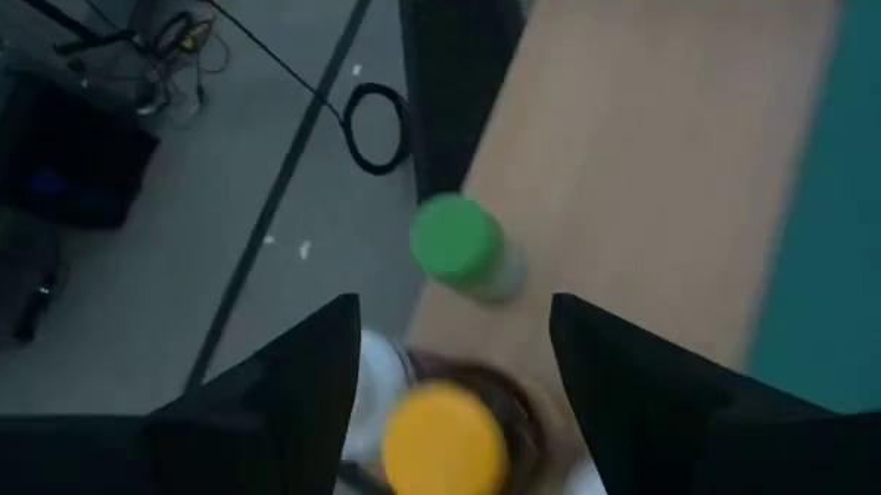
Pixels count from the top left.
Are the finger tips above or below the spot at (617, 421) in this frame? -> above
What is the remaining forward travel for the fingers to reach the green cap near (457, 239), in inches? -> 6.1 in
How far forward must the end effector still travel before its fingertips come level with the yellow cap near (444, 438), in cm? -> 5.5 cm
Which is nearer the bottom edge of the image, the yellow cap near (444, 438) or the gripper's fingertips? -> the yellow cap near (444, 438)
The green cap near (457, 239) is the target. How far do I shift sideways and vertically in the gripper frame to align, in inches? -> right: 0.5 in, down: 1.5 in
